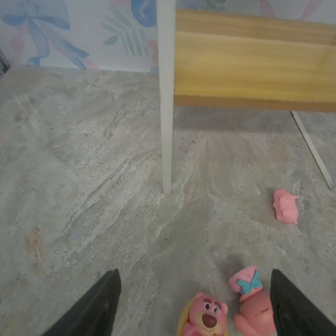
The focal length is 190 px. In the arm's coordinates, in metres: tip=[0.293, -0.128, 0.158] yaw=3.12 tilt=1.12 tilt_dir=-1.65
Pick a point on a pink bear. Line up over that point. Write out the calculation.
Pink bear: pixel (203, 317)
Going straight down, the gripper lands at: (181, 302)
Offset right in the image ~ 0.020 m
Offset up in the image ~ -0.014 m
Image right, in the arm's axes = (cos(yaw), sin(yaw)) = (cos(3.12), sin(3.12)) = (-1.000, 0.022)
Image up, in the arm's axes = (-sin(yaw), cos(yaw)) = (-0.022, -1.000)
Move = offset right * image right + offset up * image up = 0.020 * (-1.000, 0.022) + (-0.014) * (-0.022, -1.000) = (-0.020, 0.014) m
Goal = tip + move = (0.293, -0.128) + (-0.020, 0.014) = (0.273, -0.114) m
Distance to move = sqrt((-0.020)**2 + 0.014**2) = 0.024 m
Lined up before moving (within 0.02 m)? 0.024 >= 0.02, so no
